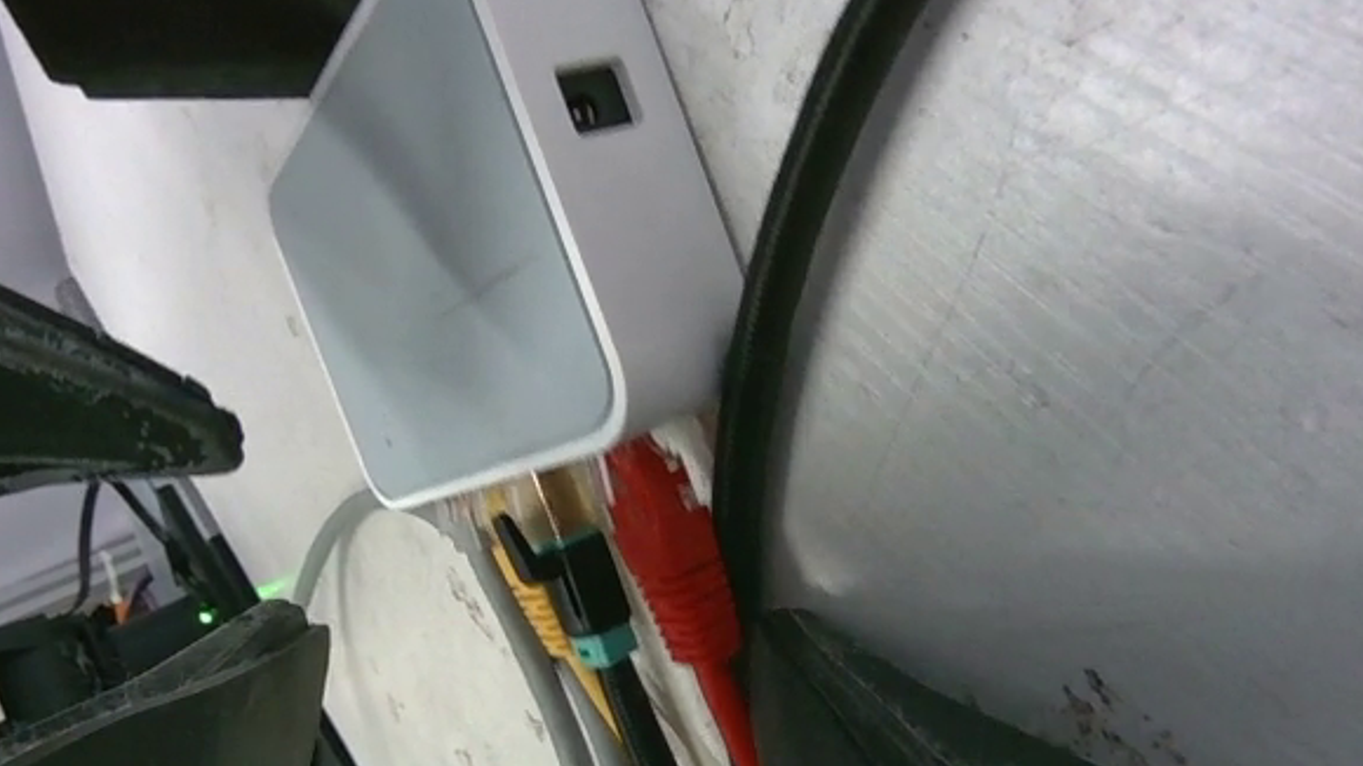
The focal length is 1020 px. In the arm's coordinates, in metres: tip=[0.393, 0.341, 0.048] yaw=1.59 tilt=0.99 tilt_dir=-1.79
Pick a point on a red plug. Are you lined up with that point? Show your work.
Red plug: pixel (668, 546)
Where the gripper would land, going straight down: (694, 538)
Gap right in the picture ~ 0.011 m, after correcting for the viewing angle (in raw pixels, the point is left of the landing spot)
Gap up in the picture ~ 0.015 m
Picture right, in the arm's axes = (cos(yaw), sin(yaw)) = (cos(1.59), sin(1.59)) = (-0.019, 1.000)
Picture up, in the arm's axes = (-sin(yaw), cos(yaw)) = (-1.000, -0.019)
Move = gap right * picture right + gap up * picture up = 0.011 * (-0.019, 1.000) + 0.015 * (-1.000, -0.019) = (-0.015, 0.011) m
New position = tip + move = (0.393, 0.341) + (-0.015, 0.011) = (0.378, 0.352) m
Length of the move = sqrt((-0.015)**2 + 0.011**2) = 0.019 m
Lined up (within 0.02 m)? 0.019 < 0.02, so yes
